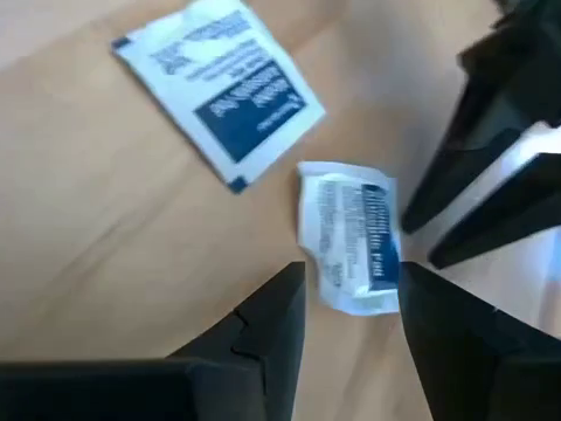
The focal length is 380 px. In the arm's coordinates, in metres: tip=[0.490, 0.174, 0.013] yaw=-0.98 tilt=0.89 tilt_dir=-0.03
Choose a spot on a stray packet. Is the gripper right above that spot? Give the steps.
Stray packet: pixel (350, 234)
Going straight down, the gripper lands at: (325, 281)
Gap right in the picture ≈ 0.007 m
Gap up in the picture ≈ 0.016 m
Picture right, in the arm's axes = (cos(yaw), sin(yaw)) = (cos(-0.98), sin(-0.98)) = (0.557, -0.830)
Picture up, in the arm's axes = (-sin(yaw), cos(yaw)) = (0.830, 0.557)
Move = gap right × picture right + gap up × picture up = 0.007 × (0.557, -0.830) + 0.016 × (0.830, 0.557) = (0.017, 0.003) m
Goal = tip + move = (0.490, 0.174) + (0.017, 0.003) = (0.507, 0.177) m
Length of the move = √(0.017² + 0.003²) = 0.017 m
Lined up (within 0.02 m)? 0.017 < 0.02, so yes
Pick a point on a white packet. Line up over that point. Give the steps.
White packet: pixel (206, 57)
Going straight down, the gripper lands at: (325, 281)
Gap right in the picture ≈ -0.047 m
Gap up in the picture ≈ 0.061 m
Picture right, in the arm's axes = (cos(yaw), sin(yaw)) = (cos(-0.98), sin(-0.98)) = (0.557, -0.830)
Picture up, in the arm's axes = (-sin(yaw), cos(yaw)) = (0.830, 0.557)
Move = gap right × picture right + gap up × picture up = -0.047 × (0.557, -0.830) + 0.061 × (0.830, 0.557) = (0.024, 0.073) m
Goal = tip + move = (0.490, 0.174) + (0.024, 0.073) = (0.514, 0.247) m
Length of the move = √(0.024² + 0.073²) = 0.077 m
Already lined up (within 0.02 m)? 0.077 ≥ 0.02, so no
